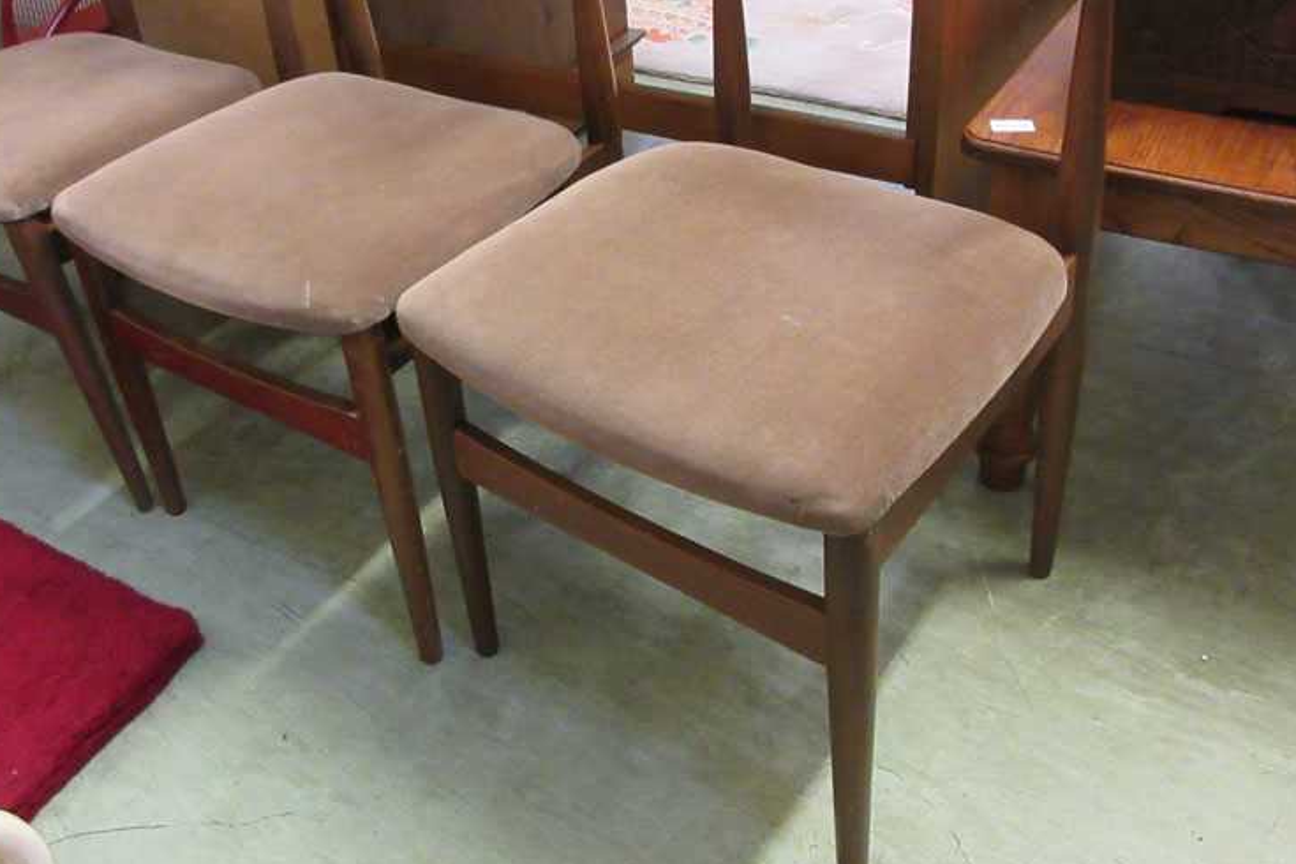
> What is the maximum extent of the seat cushion at (748, 328)?
1.8 ft
> Let me check the distance from the wooden dining chair at (796, 258) to the seat cushion at (748, 328).
0.4 ft
